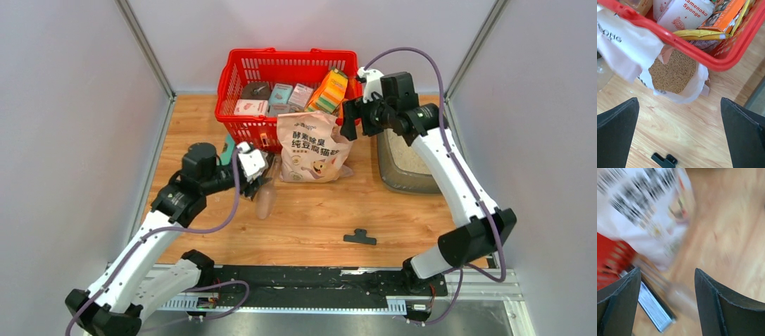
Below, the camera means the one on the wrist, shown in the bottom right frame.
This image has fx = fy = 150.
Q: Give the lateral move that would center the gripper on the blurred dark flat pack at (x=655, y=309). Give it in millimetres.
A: Left 28 mm
